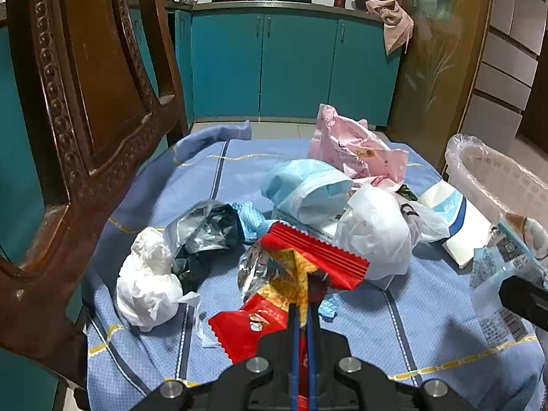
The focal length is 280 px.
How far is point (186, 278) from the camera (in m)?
0.205
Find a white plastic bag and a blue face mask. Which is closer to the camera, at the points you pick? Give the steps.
White plastic bag: pixel (375, 232), depth ≈ 17.8 cm
Blue face mask: pixel (308, 187), depth ≈ 23.0 cm
Depths: 17.8 < 23.0
Closer: white plastic bag
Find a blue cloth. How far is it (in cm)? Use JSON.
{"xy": [424, 331], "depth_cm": 20.1}
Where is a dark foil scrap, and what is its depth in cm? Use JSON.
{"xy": [211, 232], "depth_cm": 22.0}
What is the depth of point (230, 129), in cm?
44.8
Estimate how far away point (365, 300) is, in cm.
22.4
